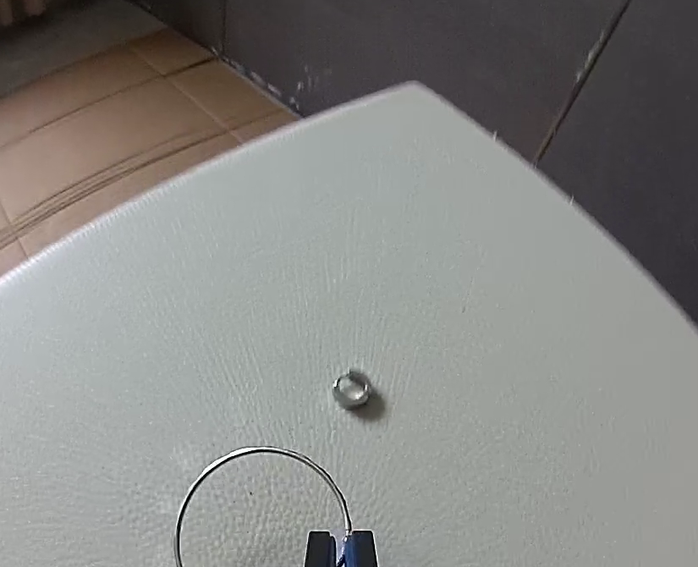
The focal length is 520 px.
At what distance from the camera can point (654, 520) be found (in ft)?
0.529

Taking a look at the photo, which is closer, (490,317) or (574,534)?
(574,534)

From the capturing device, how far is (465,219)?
0.231m

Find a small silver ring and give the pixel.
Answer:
(353, 389)

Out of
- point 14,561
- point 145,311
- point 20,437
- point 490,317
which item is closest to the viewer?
point 14,561

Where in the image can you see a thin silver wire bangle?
(197, 499)

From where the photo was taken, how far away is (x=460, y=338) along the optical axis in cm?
19.3

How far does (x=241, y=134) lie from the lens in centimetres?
92.5

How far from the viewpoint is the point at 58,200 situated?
78.1cm

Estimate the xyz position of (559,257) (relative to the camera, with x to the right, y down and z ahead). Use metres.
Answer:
(0.097, -0.016, 0.229)

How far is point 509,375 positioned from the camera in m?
0.187

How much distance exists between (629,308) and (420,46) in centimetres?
59.4

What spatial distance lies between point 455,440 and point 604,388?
0.073 metres

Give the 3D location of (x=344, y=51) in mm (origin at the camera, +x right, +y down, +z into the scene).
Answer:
(-5, -392, 810)

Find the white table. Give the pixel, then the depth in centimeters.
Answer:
(502, 297), 20.9 centimeters

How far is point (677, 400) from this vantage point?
0.195 m

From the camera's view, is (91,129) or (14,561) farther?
(91,129)

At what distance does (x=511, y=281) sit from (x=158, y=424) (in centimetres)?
15.0

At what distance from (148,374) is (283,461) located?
2.16 inches

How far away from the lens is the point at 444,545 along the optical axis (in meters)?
0.147
